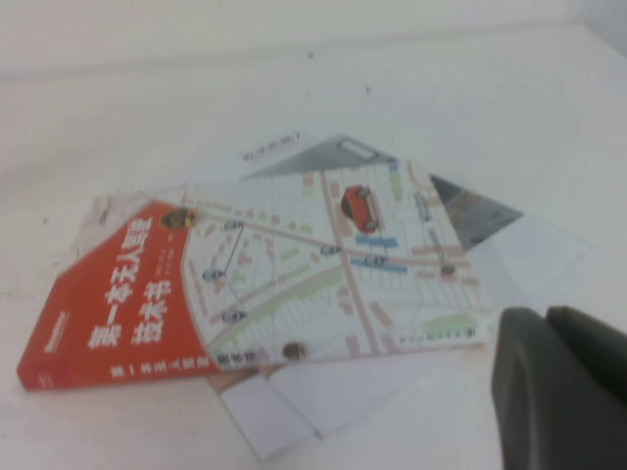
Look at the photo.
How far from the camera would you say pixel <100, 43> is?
about 73.1 centimeters
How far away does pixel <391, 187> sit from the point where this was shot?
about 39.7 centimeters
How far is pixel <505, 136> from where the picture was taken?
about 48.8 centimeters
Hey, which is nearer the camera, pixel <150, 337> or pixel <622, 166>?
pixel <150, 337>
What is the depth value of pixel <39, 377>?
about 29.7 centimeters
